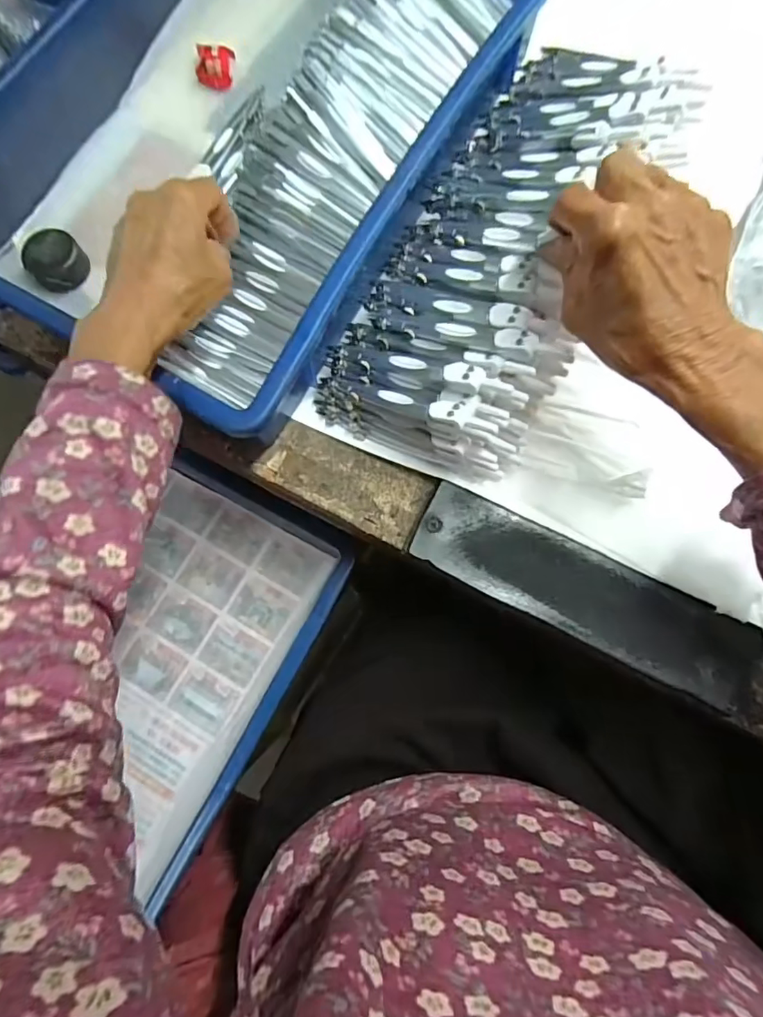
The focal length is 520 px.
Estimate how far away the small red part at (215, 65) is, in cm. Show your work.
Opposite edges: (218, 44), (218, 92)
Real span ≈ 3.8 cm
Apparent span = 92 - 44 = 48 px
Distance from the camera = focal length * real span / apparent span = 520 * 3.8 / 48 = 41.2 cm
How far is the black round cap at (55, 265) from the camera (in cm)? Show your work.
Opposite edges: (30, 235), (79, 287)
Real span ≈ 5.0 cm
Apparent span = sqrt((79 - 30)^2 + (287 - 235)^2) = 71 px
Distance from the camera = focal length * real span / apparent span = 520 * 5.0 / 71 = 36.6 cm
